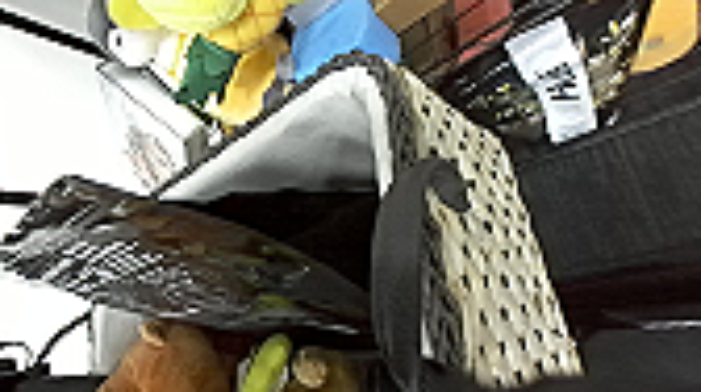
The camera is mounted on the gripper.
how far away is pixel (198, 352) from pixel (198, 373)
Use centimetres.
2.0 cm
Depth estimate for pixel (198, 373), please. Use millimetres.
364 mm
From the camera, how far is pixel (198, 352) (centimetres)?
37.2 cm
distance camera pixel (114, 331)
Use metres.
0.394 m
